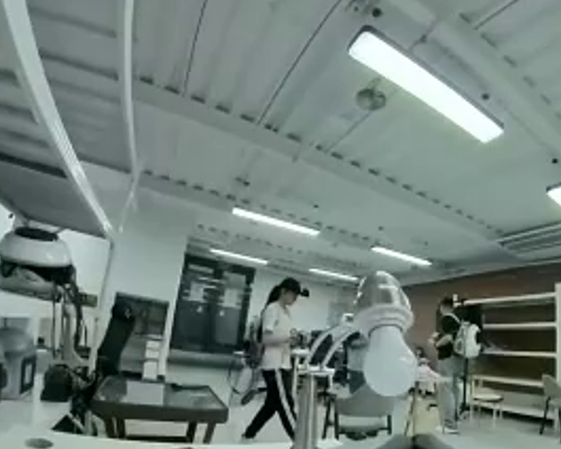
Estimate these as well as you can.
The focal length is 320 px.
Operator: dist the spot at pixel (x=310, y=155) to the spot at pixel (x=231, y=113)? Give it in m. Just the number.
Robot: 0.8
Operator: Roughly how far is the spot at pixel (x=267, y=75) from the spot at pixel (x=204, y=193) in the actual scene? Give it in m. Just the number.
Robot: 2.6
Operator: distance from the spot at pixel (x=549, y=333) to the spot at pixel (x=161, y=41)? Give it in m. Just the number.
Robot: 5.5
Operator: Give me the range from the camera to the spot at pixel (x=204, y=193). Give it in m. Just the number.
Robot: 4.9
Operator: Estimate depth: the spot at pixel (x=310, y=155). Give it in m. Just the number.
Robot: 3.3
